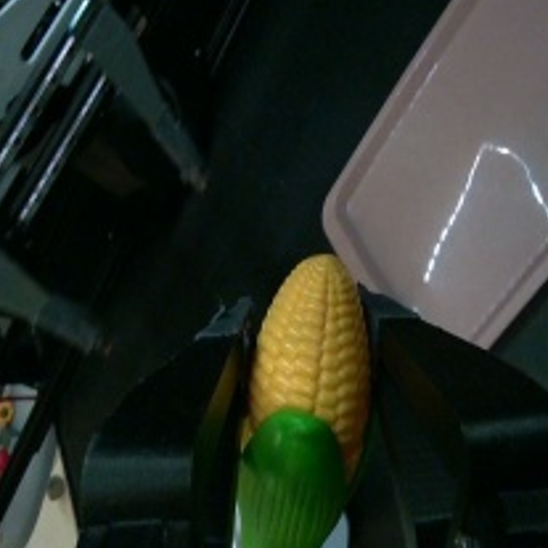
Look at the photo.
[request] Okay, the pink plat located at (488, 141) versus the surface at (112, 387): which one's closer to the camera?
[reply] the pink plat located at (488, 141)
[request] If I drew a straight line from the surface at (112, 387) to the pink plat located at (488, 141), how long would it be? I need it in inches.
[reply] approx. 16.5 in
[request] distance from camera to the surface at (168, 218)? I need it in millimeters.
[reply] approx. 469 mm
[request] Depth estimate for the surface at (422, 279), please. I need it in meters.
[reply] approx. 0.270 m
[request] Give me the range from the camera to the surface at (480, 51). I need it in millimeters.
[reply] approx. 274 mm
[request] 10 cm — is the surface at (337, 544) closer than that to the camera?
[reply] no
